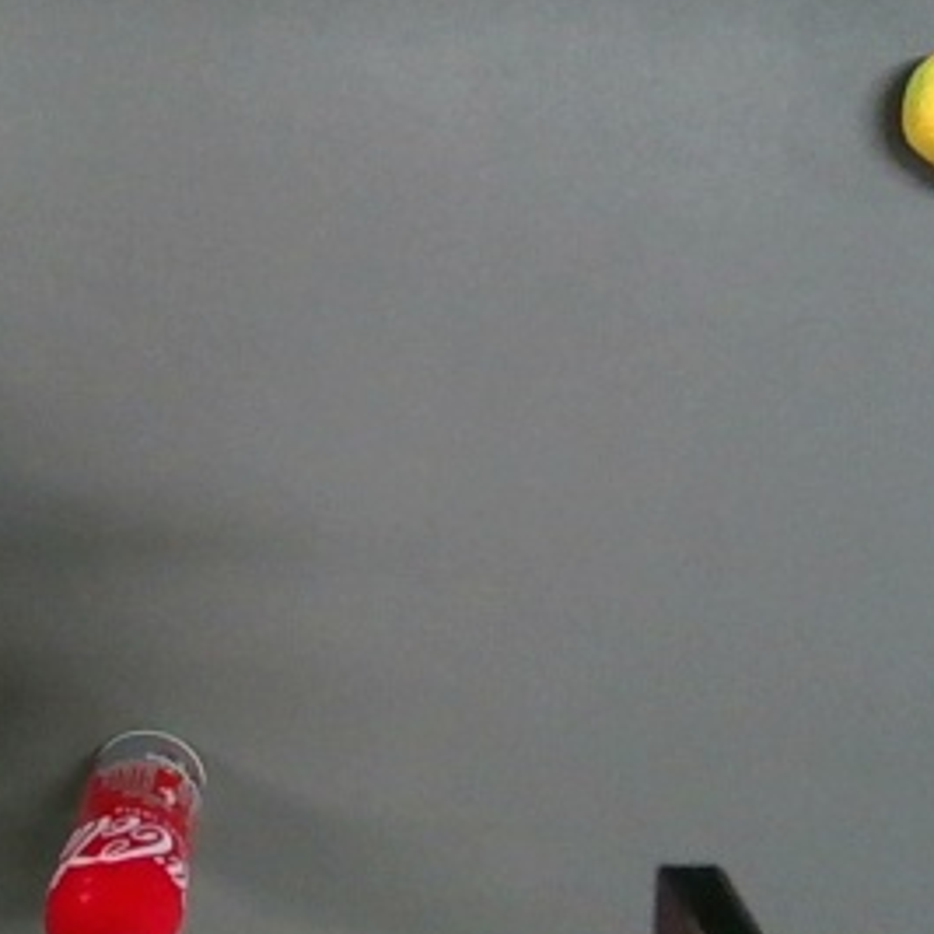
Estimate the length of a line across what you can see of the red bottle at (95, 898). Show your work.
Actual size ≈ 5.2 cm
Edges: (47, 889), (184, 917)
Size in pixels = √((184 − 47)² + (917 − 889)²) = 140 px
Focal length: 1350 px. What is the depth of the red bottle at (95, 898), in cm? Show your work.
Depth = focal length × actual size / size in pixels = 1350 × 5.2 / 140 = 50.1 cm
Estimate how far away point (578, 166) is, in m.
0.571
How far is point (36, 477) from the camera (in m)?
0.589
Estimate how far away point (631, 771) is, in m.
0.621
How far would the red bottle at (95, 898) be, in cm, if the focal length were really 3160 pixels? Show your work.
Depth = focal length × actual size / size in pixels = 3160 × 5.2 / 140 = 117.4 cm
